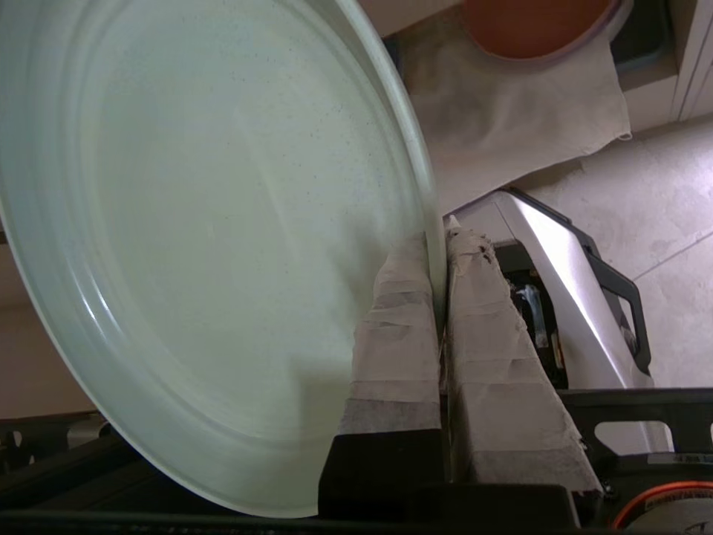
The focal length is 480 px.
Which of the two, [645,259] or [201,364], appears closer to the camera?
[201,364]

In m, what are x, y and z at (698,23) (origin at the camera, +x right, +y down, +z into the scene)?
(0.299, -0.214, 0.389)

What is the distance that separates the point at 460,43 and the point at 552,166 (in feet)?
1.700

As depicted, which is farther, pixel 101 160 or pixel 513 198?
pixel 513 198

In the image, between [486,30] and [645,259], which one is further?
[645,259]

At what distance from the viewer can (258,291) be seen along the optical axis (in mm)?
195

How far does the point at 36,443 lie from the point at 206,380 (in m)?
0.434

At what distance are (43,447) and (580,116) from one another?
2.352 feet

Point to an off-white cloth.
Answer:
[523, 112]

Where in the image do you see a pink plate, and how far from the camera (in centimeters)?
[529, 23], 53.2 centimeters

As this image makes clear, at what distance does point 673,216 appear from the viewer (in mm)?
892

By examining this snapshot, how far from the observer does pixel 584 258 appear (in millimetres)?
796

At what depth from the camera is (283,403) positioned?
199 mm

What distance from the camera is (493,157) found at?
665 millimetres

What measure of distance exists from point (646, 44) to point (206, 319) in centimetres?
56.3

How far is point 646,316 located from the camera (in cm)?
93.7

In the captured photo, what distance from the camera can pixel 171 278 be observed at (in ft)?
0.697

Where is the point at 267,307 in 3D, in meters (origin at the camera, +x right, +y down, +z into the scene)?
(-0.035, 0.016, 0.195)

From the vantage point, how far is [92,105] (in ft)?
0.616
